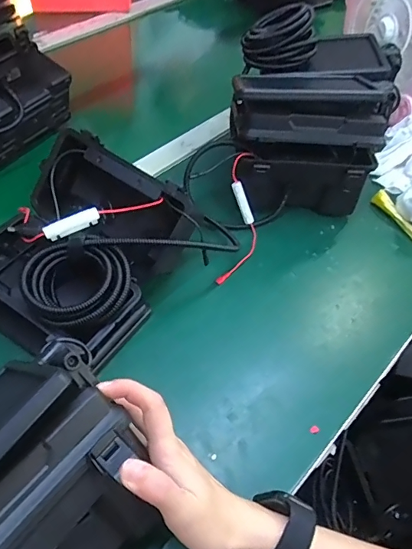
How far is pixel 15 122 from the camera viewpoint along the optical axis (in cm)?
62.0

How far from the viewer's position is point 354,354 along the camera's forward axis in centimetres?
50.1

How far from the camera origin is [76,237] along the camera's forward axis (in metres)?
0.464

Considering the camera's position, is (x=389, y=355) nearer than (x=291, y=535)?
No

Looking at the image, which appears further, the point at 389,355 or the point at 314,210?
the point at 314,210

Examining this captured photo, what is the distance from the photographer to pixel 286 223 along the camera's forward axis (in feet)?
2.009

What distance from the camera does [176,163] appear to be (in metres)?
0.695

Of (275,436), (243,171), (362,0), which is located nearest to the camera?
(275,436)

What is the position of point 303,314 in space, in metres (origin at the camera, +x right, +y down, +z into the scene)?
(0.113, 0.047, 0.530)

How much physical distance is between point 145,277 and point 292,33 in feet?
1.227

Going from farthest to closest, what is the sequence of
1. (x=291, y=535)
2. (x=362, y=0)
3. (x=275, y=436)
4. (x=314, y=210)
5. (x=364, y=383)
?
(x=362, y=0) → (x=314, y=210) → (x=364, y=383) → (x=275, y=436) → (x=291, y=535)

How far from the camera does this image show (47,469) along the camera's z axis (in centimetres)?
27.6

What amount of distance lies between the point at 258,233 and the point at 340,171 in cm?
12.3

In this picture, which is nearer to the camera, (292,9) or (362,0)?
(292,9)

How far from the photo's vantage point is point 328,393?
47.4 centimetres

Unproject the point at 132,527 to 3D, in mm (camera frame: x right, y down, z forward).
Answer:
(-52, 181, 313)

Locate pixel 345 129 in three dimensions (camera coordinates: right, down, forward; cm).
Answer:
(16.1, -16.7, 54.1)

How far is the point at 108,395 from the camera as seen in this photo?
1.024ft

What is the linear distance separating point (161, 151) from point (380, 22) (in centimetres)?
40.2

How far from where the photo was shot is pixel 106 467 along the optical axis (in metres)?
0.285

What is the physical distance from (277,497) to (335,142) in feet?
1.322

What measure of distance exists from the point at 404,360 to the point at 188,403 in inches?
13.56

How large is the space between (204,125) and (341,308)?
394 millimetres
